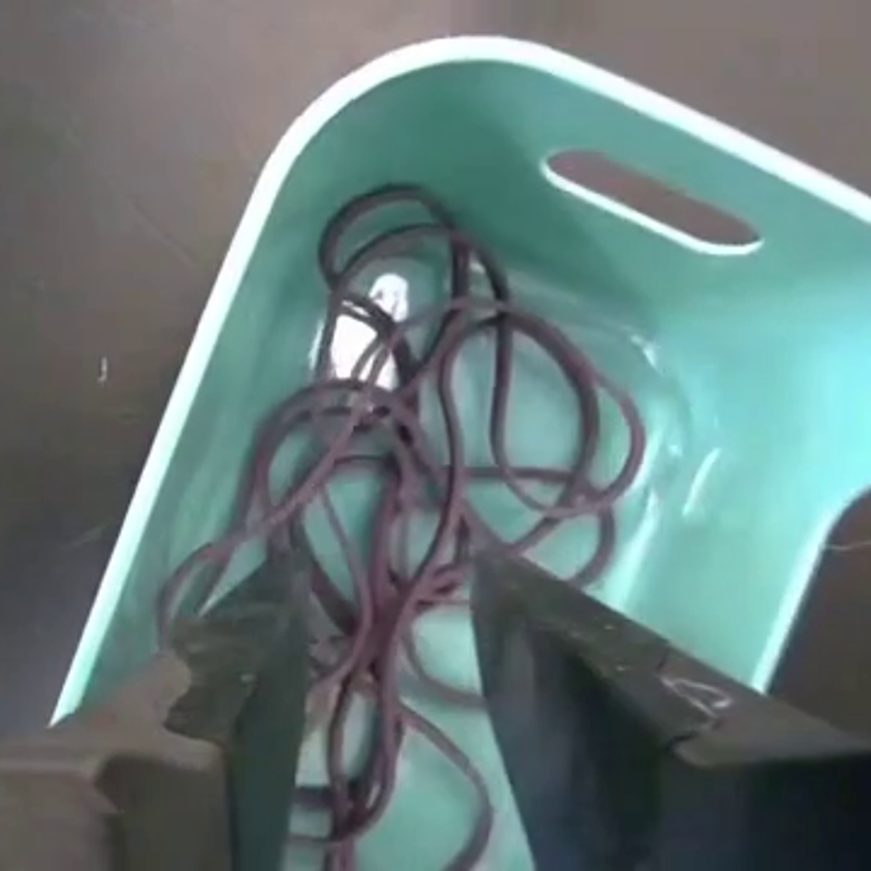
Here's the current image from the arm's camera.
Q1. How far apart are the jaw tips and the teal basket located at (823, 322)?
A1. 7.6 cm.

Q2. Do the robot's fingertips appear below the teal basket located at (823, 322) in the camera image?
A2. Yes.

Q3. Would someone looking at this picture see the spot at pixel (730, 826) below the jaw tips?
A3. Yes.

